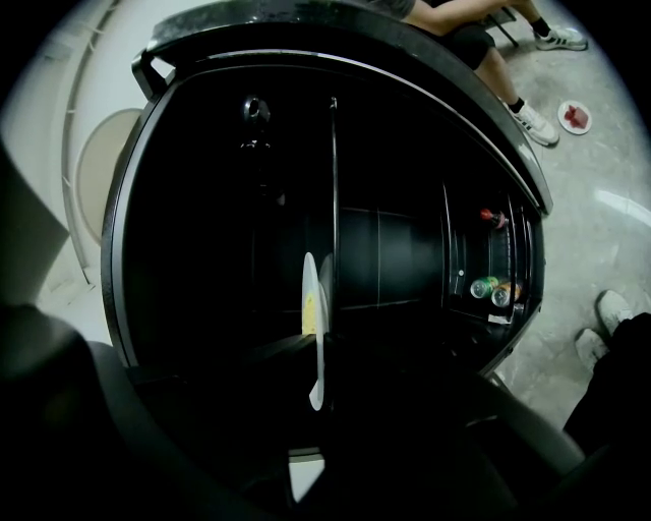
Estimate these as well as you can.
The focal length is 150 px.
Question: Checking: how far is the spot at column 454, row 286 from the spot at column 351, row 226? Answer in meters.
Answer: About 0.481 meters.

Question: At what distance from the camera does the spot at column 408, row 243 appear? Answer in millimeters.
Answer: Looks like 441 millimeters.

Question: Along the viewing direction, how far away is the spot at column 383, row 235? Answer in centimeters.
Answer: 42.3 centimeters or so.

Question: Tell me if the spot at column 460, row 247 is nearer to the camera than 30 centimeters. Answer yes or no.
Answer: No.

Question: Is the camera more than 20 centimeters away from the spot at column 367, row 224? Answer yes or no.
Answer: Yes.

